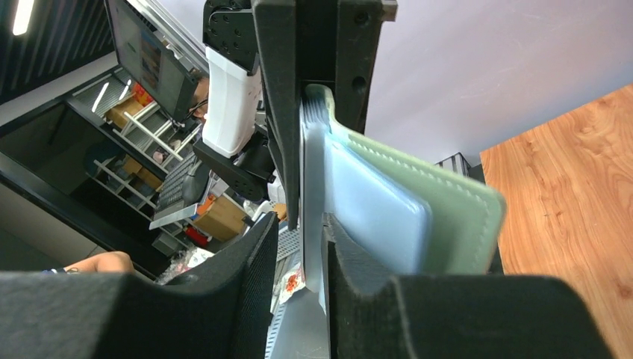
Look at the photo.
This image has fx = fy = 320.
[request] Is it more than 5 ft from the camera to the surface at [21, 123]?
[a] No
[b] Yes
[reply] b
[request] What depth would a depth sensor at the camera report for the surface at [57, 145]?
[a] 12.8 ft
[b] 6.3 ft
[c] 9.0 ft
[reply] a
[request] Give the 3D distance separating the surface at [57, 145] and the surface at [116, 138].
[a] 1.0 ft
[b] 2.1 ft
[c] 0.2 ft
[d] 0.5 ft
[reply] b
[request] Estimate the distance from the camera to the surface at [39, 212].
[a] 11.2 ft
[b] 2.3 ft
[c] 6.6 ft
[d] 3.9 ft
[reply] a
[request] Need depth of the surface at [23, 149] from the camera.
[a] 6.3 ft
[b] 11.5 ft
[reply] b
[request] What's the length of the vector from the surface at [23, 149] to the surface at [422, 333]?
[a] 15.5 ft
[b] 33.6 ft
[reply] a
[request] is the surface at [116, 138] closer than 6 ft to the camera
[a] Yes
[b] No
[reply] b
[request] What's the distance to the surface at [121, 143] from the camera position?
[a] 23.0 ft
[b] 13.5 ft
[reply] b
